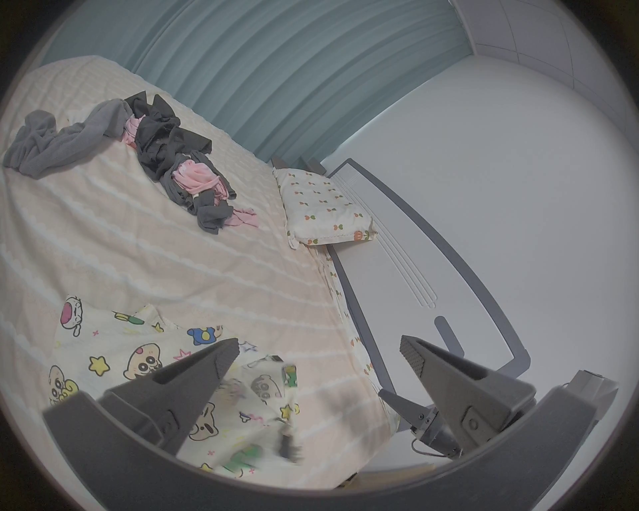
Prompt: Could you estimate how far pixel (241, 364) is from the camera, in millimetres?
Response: Pixel (241, 364) lies at roughly 210 mm from the camera.

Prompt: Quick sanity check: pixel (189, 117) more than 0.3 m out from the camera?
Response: Yes.

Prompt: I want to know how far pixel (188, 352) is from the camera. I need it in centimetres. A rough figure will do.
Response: In camera coordinates, pixel (188, 352) has a depth of 17 cm.

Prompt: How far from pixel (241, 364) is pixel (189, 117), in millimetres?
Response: Between pixel (189, 117) and pixel (241, 364), the distance is 1047 mm.

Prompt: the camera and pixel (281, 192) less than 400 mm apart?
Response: No.

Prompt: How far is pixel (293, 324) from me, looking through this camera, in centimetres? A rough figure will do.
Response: Along the camera's viewing axis, pixel (293, 324) is 39 cm out.

